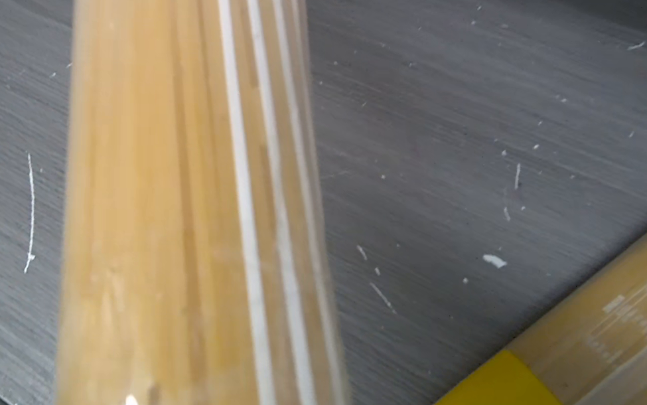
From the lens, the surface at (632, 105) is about 36 centimeters away.
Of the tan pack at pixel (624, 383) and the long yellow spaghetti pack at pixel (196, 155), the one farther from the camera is the tan pack.
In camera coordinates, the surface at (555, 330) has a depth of 29 centimeters.
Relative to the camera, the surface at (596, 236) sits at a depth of 33 centimeters.
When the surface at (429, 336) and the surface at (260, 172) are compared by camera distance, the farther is the surface at (429, 336).
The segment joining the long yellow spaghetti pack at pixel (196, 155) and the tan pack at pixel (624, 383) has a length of 28 centimeters.
